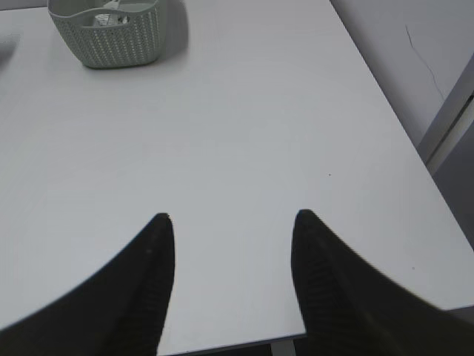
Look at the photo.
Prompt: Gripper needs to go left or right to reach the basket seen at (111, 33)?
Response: I'm going with left.

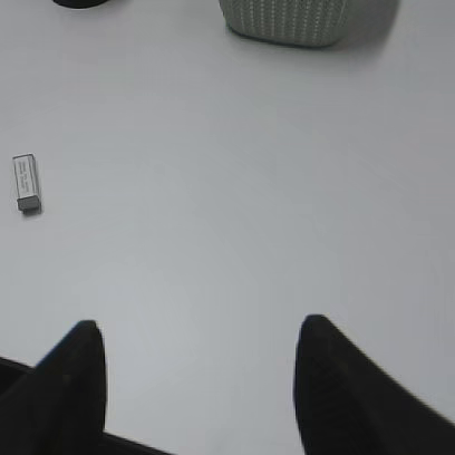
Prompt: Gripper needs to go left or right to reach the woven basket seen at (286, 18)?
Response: I'm going with right.

